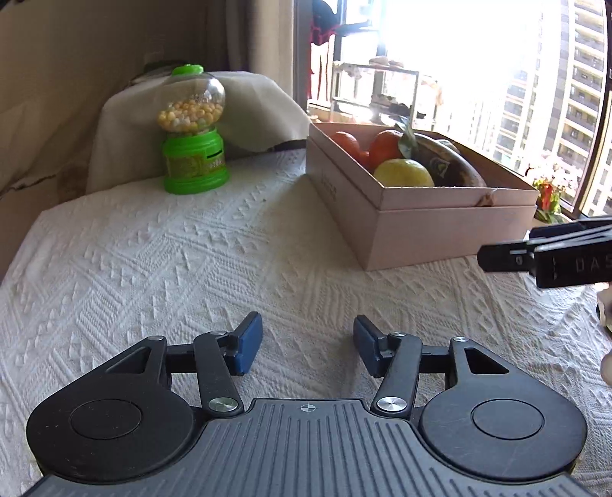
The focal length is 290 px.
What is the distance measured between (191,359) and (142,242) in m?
0.181

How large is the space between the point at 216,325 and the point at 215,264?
2.31 inches

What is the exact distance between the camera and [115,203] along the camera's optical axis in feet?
0.929

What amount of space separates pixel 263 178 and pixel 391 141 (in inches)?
6.18

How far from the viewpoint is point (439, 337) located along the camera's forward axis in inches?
6.35

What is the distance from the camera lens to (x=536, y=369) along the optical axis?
132mm

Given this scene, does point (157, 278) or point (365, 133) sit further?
point (365, 133)

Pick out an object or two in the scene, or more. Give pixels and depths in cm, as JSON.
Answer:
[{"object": "white textured cloth", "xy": [152, 267], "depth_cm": 20.1}]

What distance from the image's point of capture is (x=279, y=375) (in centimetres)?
14.0

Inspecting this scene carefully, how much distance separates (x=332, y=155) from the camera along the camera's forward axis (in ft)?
0.835

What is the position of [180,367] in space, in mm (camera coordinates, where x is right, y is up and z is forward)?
(-43, -39, 85)

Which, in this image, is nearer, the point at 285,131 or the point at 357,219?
the point at 357,219

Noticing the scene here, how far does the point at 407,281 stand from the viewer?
0.665 feet

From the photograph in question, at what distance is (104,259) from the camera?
20.4cm

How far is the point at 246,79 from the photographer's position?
0.325 m

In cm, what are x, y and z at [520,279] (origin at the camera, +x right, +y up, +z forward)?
(19.5, -2.4, 20.8)

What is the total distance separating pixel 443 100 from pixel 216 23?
1782mm

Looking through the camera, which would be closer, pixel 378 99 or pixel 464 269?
pixel 464 269
